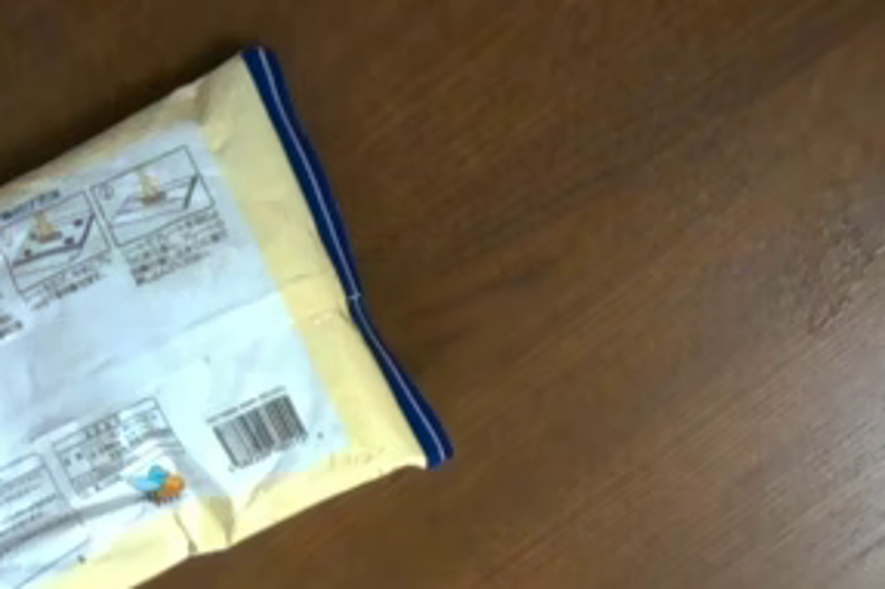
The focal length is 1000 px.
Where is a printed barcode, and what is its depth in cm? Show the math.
Location: (263, 430)
Edge pixels: (226, 447), (295, 412)
Apparent size = √((295 - 226)² + (447 - 412)²) = 77 px
True size ≈ 2.4 cm
Depth = focal length · true size / apparent size = 1000 · 2.4 / 77 = 31.2 cm
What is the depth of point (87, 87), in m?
0.310
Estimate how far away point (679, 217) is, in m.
0.333
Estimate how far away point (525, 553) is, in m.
0.353
